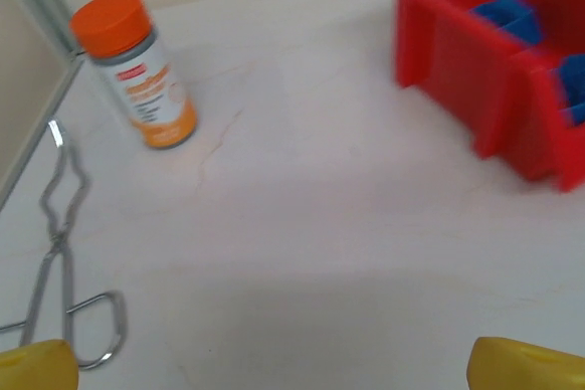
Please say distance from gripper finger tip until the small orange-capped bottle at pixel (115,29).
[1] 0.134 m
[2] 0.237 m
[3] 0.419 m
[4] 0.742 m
[2] 0.237 m
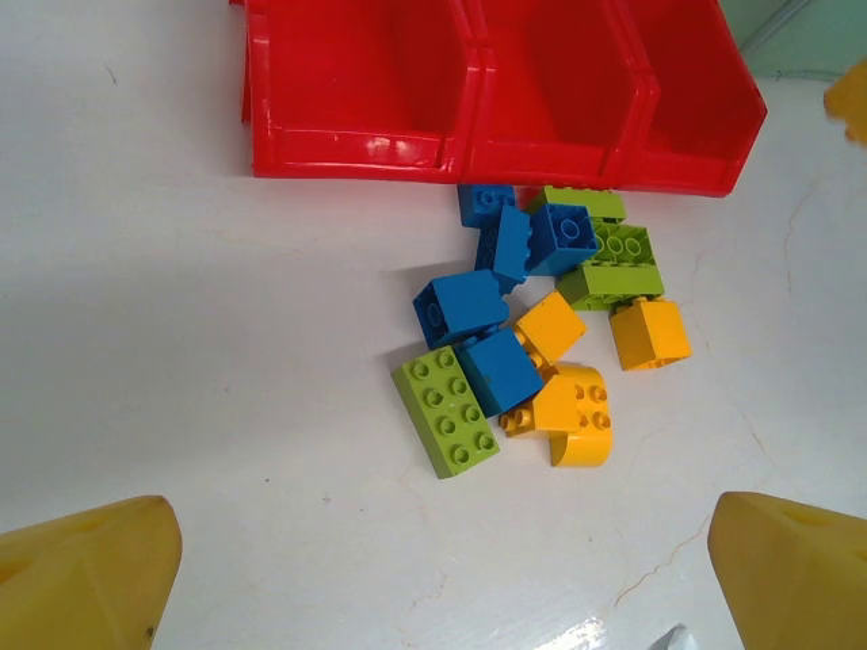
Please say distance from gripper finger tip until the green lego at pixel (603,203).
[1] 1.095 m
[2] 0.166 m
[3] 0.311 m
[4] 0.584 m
[3] 0.311 m
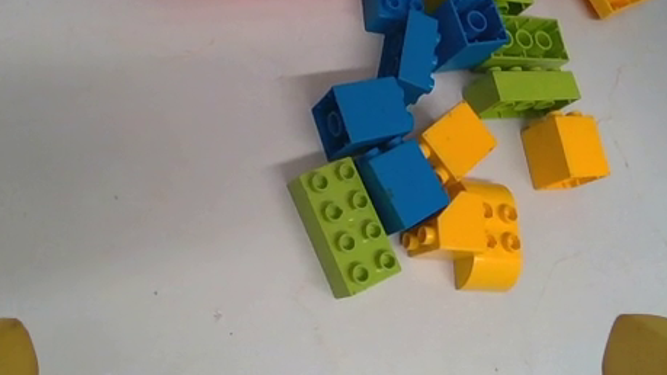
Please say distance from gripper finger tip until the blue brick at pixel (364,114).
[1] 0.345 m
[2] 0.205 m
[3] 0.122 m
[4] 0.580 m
[2] 0.205 m
